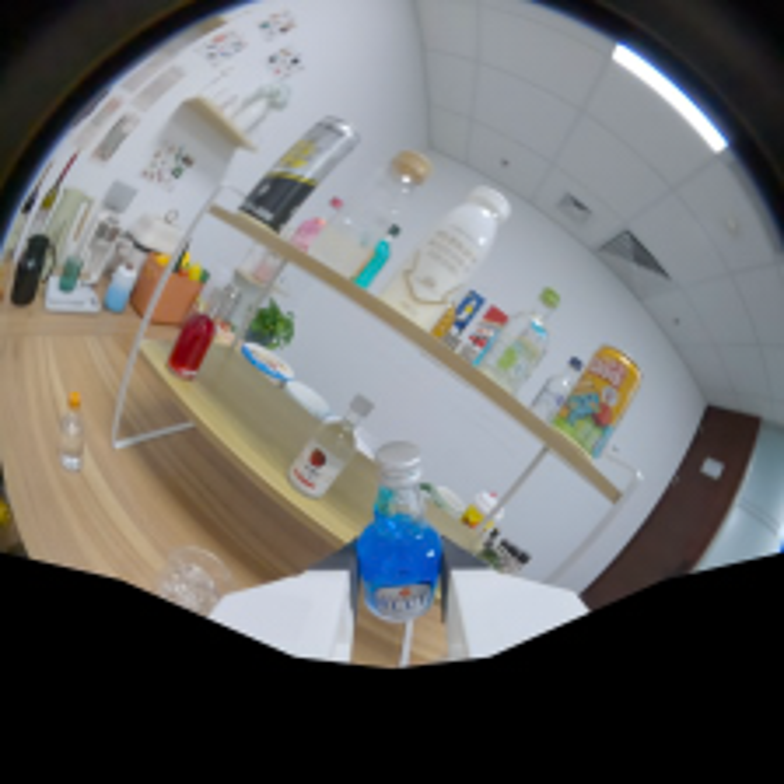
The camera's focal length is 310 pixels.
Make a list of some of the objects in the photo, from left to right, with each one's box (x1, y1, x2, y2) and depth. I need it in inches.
1. brown box: [130, 256, 203, 326], 24.6 in
2. clear drinking glass: [158, 546, 234, 616], 7.7 in
3. red liquid bottle: [168, 287, 238, 382], 10.0 in
4. green potted plant: [245, 298, 294, 350], 54.8 in
5. white bottle: [290, 396, 374, 497], 9.5 in
6. clear glass bottle: [290, 196, 343, 252], 13.2 in
7. clear glass bottle: [312, 150, 430, 276], 9.2 in
8. clear glass bottle: [354, 224, 399, 290], 13.2 in
9. white bottle: [382, 186, 511, 332], 8.5 in
10. bottle with green cap: [480, 287, 560, 396], 8.5 in
11. white bottle: [532, 357, 581, 424], 12.3 in
12. yellow drink can: [553, 346, 640, 458], 7.9 in

